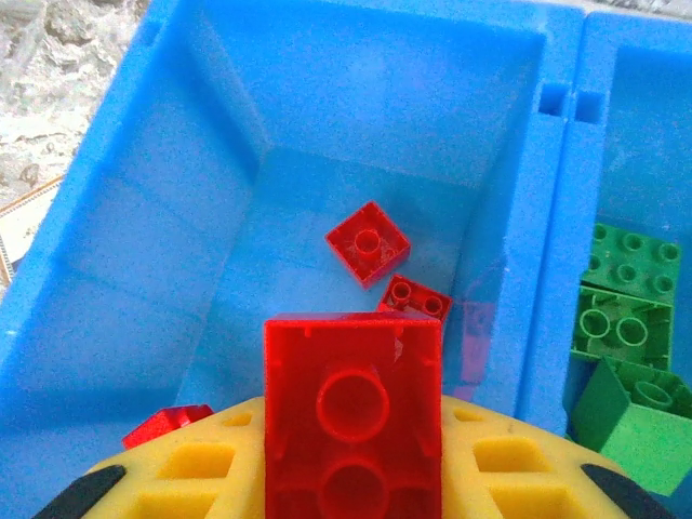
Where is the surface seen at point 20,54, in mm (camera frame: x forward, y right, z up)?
(305, -238, 150)

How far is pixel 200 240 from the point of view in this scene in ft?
0.683

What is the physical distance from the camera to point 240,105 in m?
0.206

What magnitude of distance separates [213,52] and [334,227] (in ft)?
0.342

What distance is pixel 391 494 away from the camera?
7.1 cm

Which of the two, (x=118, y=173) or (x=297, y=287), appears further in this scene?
(x=297, y=287)

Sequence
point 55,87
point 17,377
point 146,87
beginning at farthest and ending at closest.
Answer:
point 55,87
point 146,87
point 17,377

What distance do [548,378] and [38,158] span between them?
324 mm

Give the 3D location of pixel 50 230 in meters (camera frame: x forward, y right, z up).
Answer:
(0.133, -0.094, 0.009)

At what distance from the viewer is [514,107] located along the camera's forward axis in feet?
0.535

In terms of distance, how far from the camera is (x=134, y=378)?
7.28 inches

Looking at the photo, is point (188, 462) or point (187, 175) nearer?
point (188, 462)

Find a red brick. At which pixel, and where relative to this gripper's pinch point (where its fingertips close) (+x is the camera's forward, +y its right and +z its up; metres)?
(354, 416), offset (-0.022, 0.000, 0.009)

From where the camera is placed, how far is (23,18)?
315mm

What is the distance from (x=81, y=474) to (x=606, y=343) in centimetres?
23.2

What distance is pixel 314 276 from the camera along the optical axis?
23.2 centimetres

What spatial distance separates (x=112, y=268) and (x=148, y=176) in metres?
0.037

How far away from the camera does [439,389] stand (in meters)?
0.074
